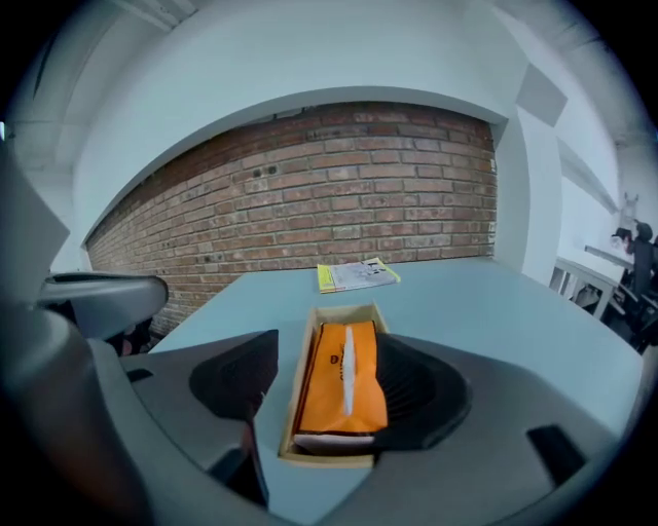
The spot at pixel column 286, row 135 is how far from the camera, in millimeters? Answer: The camera is 522 millimeters from the spot at pixel column 286, row 135.
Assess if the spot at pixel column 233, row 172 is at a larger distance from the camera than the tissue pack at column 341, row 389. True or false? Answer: True
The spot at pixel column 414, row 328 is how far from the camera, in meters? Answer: 0.284 meters.
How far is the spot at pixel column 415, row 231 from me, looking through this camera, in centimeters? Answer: Around 59.9 centimeters.
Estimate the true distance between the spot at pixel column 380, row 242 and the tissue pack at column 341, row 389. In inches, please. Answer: Roughly 22.8 inches in a straight line.
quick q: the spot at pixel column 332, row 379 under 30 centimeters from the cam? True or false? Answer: True
